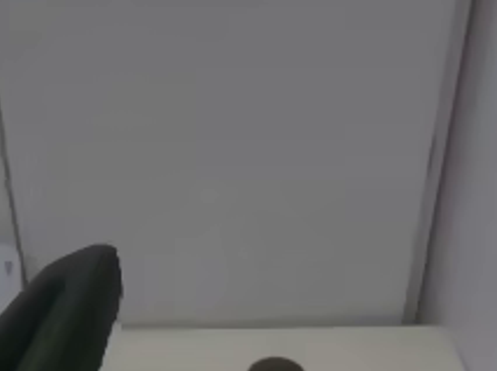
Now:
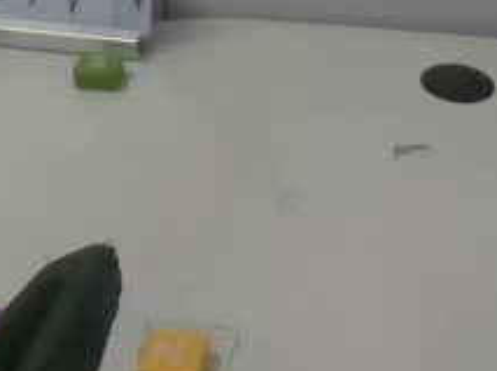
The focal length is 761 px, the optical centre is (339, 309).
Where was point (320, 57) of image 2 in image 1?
[165, 362]
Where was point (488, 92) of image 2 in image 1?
out of view
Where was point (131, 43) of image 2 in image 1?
out of view
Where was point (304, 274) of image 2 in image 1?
out of view
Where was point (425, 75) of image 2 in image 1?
out of view
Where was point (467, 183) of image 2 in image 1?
out of view
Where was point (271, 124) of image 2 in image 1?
out of view
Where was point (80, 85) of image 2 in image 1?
out of view
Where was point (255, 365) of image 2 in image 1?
out of view
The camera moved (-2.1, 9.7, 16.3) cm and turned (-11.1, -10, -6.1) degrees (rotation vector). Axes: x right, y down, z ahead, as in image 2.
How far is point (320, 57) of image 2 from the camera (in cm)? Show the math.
Match in image 1: (165, 362)
Lens distortion: small
With the camera's turn undone = (165, 362) rotated by (11.1, 10, 6.1) degrees = (303, 203)
Parallax in y = 203 - 57 = 146 px
Pixels from centre = 203 - 309 = -106 px
Depth = (focal length · move down - pixels from centre · move ahead) / parallax = (761 · 9.7 - (-106) · 16.3) / 146 = (7381.7 - (-1727.8)) / 146 = 9109.5 / 146 = 62.4 cm
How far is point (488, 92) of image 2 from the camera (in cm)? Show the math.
Match in image 1: out of view, so can't triangulate
Estimated depth ≈ 59.6 cm
